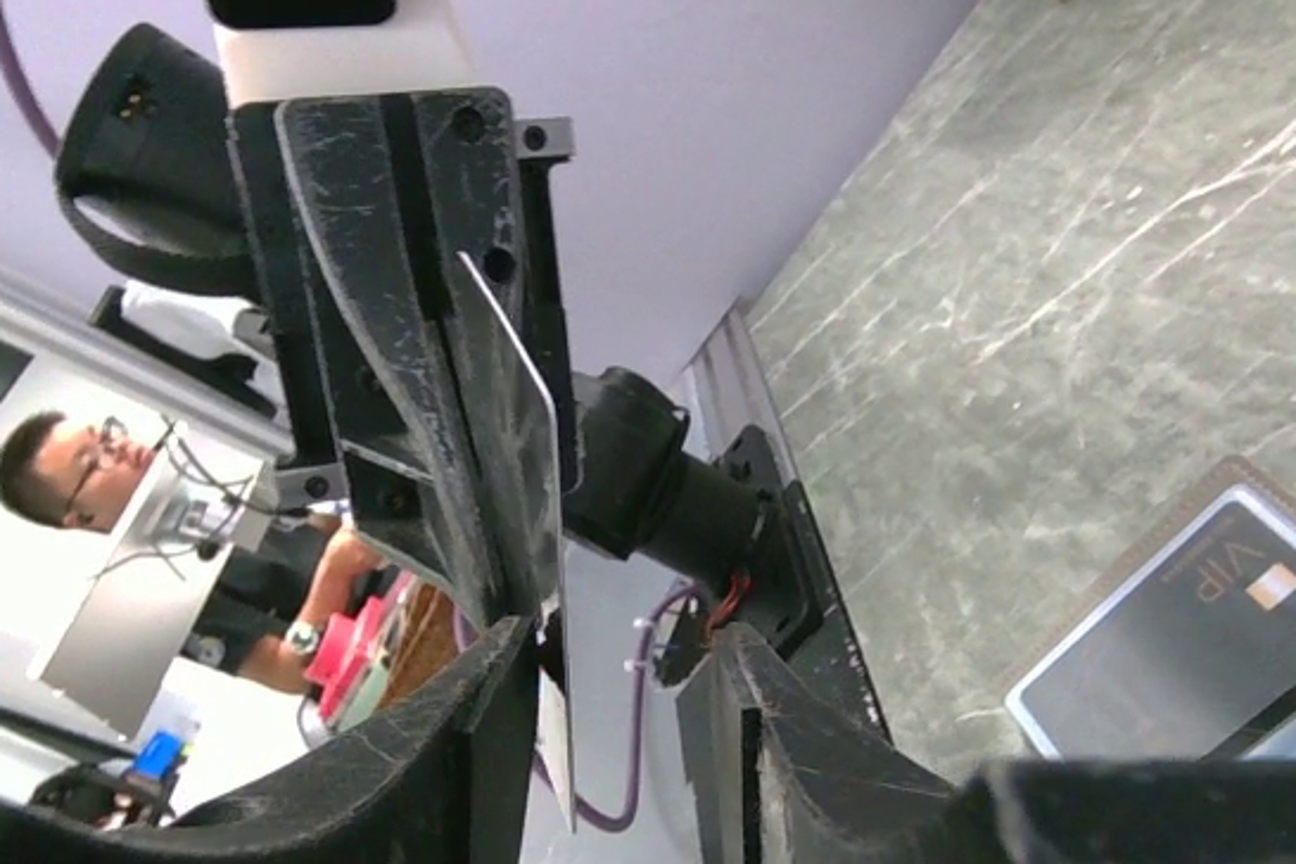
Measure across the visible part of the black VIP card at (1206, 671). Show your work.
True size ≈ 5.4 cm
Edge pixels: (1130, 582), (1263, 737)
Size in the image = √((1263 - 1130)² + (737 - 582)²) = 204 px
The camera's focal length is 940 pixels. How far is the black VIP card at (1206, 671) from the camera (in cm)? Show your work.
Distance from the camera = focal length · true size / size in the image = 940 · 5.4 / 204 = 24.9 cm
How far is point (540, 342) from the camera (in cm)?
21.3
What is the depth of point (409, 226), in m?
0.201
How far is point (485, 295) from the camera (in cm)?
18.9
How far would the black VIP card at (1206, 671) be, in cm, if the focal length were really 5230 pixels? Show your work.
Distance from the camera = focal length · true size / size in the image = 5230 · 5.4 / 204 = 138.4 cm
